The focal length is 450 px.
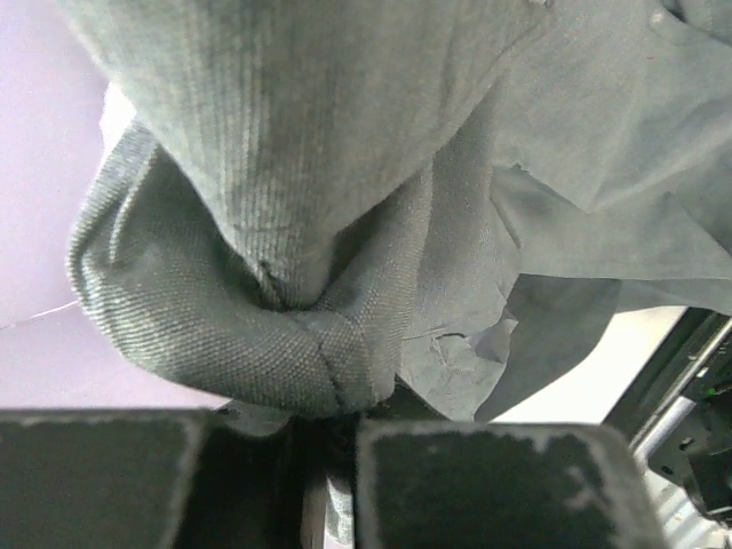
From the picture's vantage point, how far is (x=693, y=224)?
1.073ft

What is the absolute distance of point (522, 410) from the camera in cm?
48.8

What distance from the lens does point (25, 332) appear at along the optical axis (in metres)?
0.613

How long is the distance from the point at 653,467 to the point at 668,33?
0.381 metres

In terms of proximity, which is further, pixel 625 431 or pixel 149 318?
pixel 625 431

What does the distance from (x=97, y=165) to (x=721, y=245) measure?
0.716m

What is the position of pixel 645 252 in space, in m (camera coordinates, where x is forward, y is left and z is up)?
(0.336, -0.213, 0.019)

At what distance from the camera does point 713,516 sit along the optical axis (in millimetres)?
282

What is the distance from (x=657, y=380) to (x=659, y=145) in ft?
0.780

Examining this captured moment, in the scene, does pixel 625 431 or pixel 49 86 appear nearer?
pixel 625 431

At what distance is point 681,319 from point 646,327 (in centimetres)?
2.7

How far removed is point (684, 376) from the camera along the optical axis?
0.403 meters

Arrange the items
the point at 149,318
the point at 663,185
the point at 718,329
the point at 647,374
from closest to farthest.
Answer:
the point at 149,318 < the point at 663,185 < the point at 718,329 < the point at 647,374

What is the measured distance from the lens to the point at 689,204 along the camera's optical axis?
1.084 feet

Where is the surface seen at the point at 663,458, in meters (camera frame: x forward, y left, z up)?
(0.424, -0.286, -0.173)

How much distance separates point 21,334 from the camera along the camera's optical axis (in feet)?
1.988

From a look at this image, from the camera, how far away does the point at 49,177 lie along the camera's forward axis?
0.576 meters

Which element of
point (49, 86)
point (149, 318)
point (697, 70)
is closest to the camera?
point (149, 318)

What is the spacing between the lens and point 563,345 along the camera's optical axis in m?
0.381

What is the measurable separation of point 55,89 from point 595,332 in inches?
25.72

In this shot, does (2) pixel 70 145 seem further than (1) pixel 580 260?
Yes

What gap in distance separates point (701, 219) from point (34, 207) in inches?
28.59

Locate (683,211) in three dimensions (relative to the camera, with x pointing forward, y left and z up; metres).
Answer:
(0.330, -0.238, 0.050)
